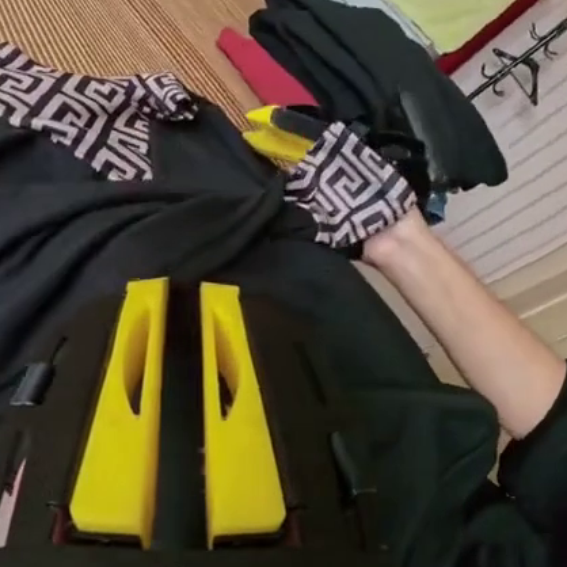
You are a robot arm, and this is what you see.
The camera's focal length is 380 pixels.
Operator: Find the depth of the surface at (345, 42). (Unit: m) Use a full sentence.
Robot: From the viewpoint of this photo, the surface at (345, 42) is 0.524 m away.
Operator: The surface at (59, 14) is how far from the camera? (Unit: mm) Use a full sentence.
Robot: The depth of the surface at (59, 14) is 373 mm.
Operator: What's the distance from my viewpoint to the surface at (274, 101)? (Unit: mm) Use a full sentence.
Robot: From where the picture was taken, the surface at (274, 101) is about 576 mm away.
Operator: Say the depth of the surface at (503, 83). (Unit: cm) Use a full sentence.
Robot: The surface at (503, 83) is at a depth of 194.3 cm.
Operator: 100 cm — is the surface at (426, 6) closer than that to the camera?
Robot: No.
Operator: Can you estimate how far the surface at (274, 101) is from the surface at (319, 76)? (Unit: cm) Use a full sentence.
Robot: The distance separating the surface at (319, 76) and the surface at (274, 101) is roughly 8.2 cm.
